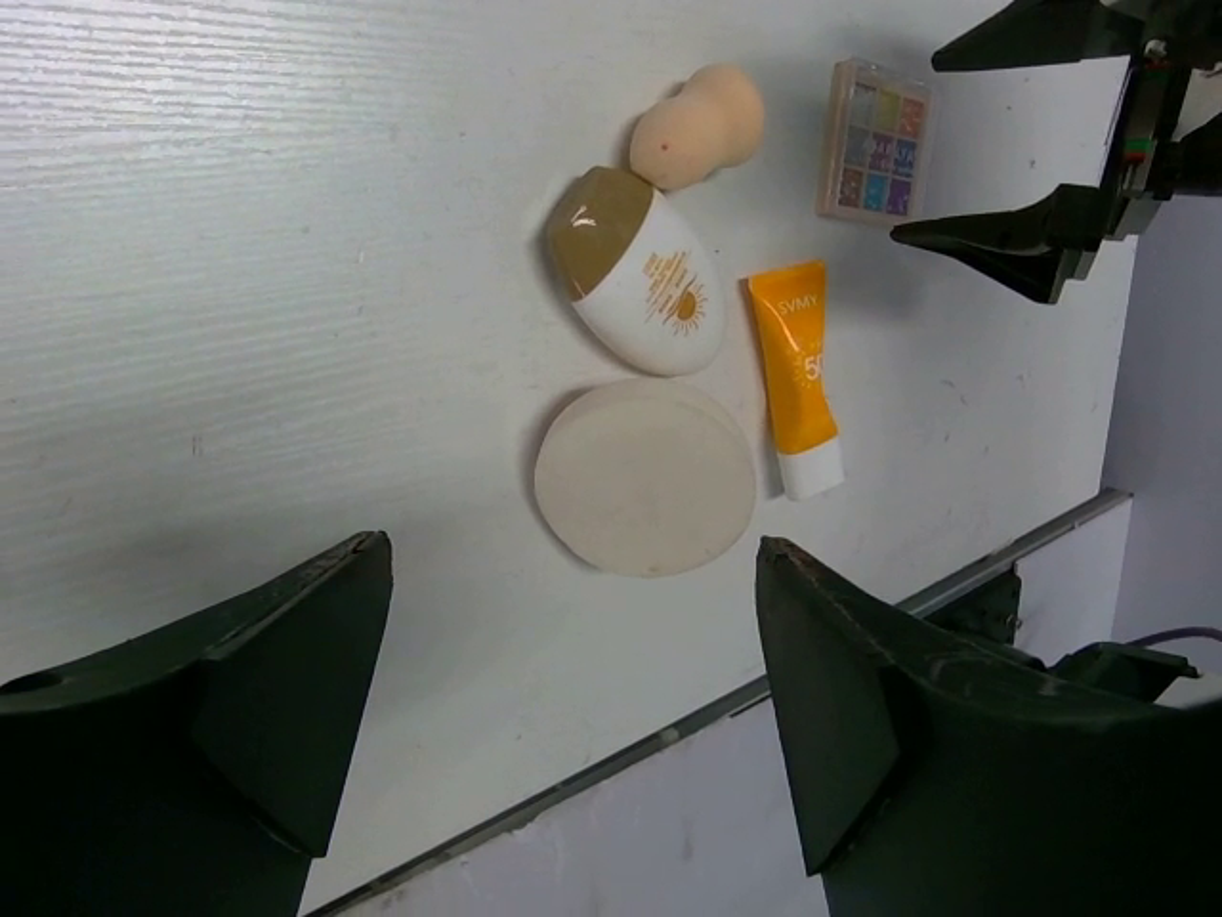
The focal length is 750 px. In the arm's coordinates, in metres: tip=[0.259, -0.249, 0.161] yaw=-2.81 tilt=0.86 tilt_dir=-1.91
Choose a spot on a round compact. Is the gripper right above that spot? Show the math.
Round compact: at (642, 469)
Where the gripper would land: (341, 429)
Gap right in the image: about 0.101 m
Gap up in the image: about -0.020 m
Image right, in the arm's axes = (cos(yaw), sin(yaw)) = (cos(-2.81), sin(-2.81)) = (-0.946, -0.326)
Image up, in the arm's axes = (-sin(yaw), cos(yaw)) = (0.326, -0.946)
Move = gap right * image right + gap up * image up = 0.101 * (-0.946, -0.326) + (-0.020) * (0.326, -0.946) = (-0.102, -0.014) m
Goal = tip + move = (0.259, -0.249) + (-0.102, -0.014) = (0.157, -0.263) m
Distance to move = sqrt((-0.102)^2 + (-0.014)^2) = 0.103 m
Lined up (within 0.02 m)? 0.103 >= 0.02, so no
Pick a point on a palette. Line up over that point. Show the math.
Palette: at (875, 132)
Where the gripper would land: (341, 429)
Gap right in the image: about 0.271 m
Gap up in the image: about 0.123 m
Image right, in the arm's axes = (cos(yaw), sin(yaw)) = (cos(-2.81), sin(-2.81)) = (-0.946, -0.326)
Image up, in the arm's axes = (-sin(yaw), cos(yaw)) = (0.326, -0.946)
Move = gap right * image right + gap up * image up = 0.271 * (-0.946, -0.326) + 0.123 * (0.326, -0.946) = (-0.216, -0.205) m
Goal = tip + move = (0.259, -0.249) + (-0.216, -0.205) = (0.043, -0.454) m
Distance to move = sqrt((-0.216)^2 + (-0.205)^2) = 0.298 m
Lined up before the move (within 0.02 m)? 0.298 >= 0.02, so no
